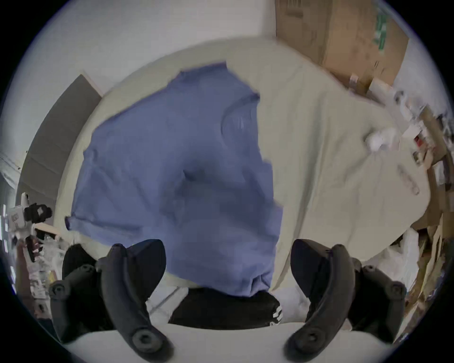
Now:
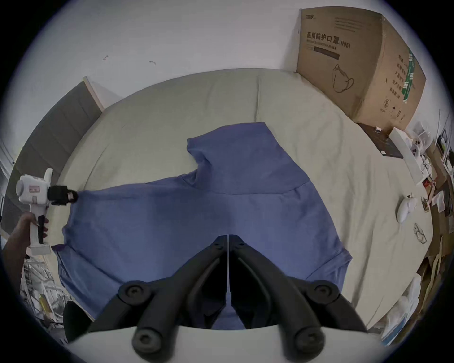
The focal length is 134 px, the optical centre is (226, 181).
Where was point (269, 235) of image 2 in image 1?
[209, 129]
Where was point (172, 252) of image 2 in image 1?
[150, 153]
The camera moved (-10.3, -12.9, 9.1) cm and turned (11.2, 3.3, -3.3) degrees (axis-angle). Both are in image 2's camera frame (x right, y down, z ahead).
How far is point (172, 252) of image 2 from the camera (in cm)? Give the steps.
Same point in image 1: (150, 153)
Lens distortion: too large to triangulate
Depth: about 17.4 cm
